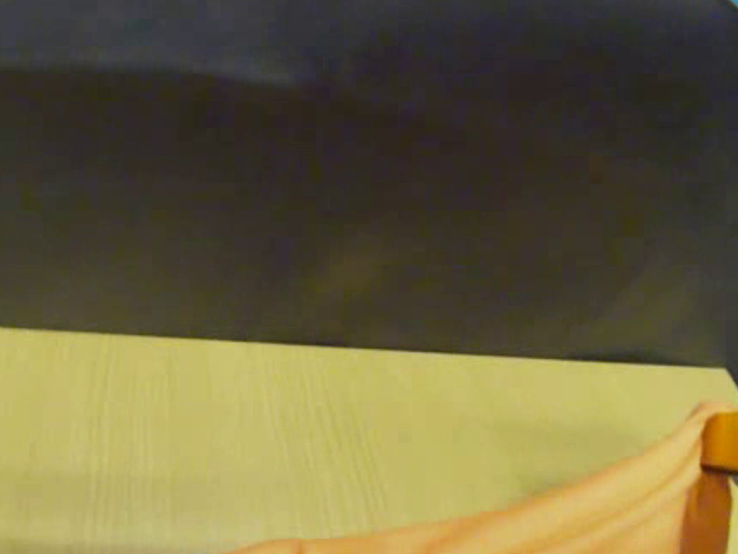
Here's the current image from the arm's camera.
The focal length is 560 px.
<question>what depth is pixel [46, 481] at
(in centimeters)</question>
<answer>21.7 centimeters</answer>
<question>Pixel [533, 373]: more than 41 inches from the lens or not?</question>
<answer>nope</answer>
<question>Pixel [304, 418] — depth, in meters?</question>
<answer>0.323 meters</answer>
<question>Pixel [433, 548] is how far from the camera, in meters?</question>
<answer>0.244 meters</answer>
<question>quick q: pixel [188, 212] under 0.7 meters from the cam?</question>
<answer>yep</answer>
